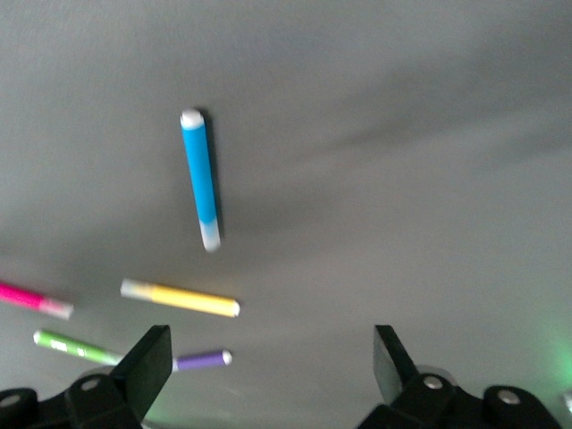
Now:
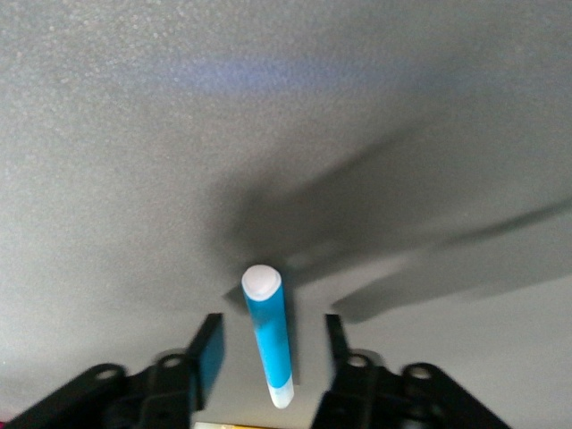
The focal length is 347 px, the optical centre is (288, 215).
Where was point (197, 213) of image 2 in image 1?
[163, 57]
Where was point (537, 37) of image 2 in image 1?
out of view
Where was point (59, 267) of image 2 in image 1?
[62, 88]
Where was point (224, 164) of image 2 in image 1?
[184, 26]
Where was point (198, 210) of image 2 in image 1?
[164, 55]
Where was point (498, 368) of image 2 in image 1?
[338, 224]
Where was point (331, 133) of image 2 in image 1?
[240, 18]
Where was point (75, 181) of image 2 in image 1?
[94, 20]
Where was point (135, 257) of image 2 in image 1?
[117, 87]
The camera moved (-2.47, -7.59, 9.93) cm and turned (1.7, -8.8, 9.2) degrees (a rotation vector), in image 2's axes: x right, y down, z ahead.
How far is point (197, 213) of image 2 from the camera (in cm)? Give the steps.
In image 1: (163, 57)
Lens distortion: small
With the camera's turn undone = (163, 57) rotated by (-1.7, 8.8, -9.2) degrees = (200, 93)
Parallax in y = 93 - 213 = -120 px
Pixels from centre = 93 - 215 = -122 px
Depth = (focal length · move down - pixels from centre · move ahead) / parallax = (347 · (-7.59) - (-122) · 9.93) / (-120) = (-2633.73 - (-1211.46)) / (-120) = -1422.27 / (-120) = 11.9 cm
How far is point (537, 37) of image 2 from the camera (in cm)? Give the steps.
In image 1: out of view, so can't triangulate
Estimated depth ≈ 7.3 cm
